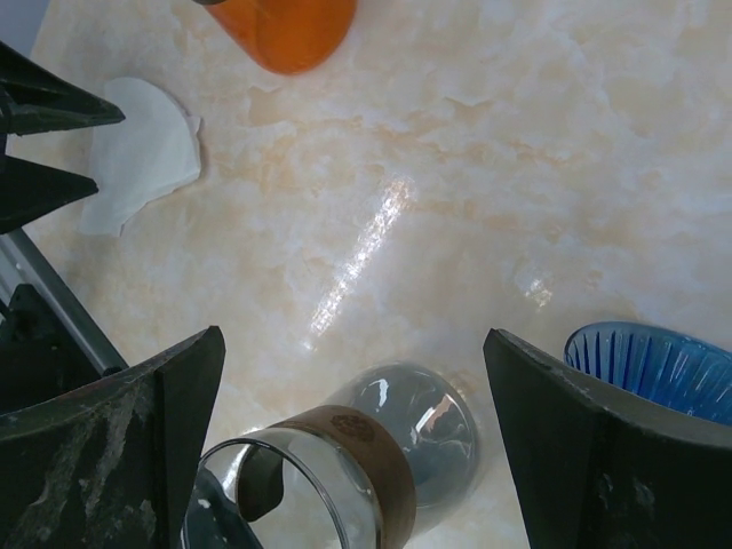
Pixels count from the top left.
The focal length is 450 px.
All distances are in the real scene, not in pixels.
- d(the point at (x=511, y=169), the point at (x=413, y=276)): 7.9 centimetres
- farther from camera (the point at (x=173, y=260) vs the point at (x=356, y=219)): the point at (x=173, y=260)
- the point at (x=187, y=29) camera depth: 35.8 centimetres
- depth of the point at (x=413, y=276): 26.2 centimetres
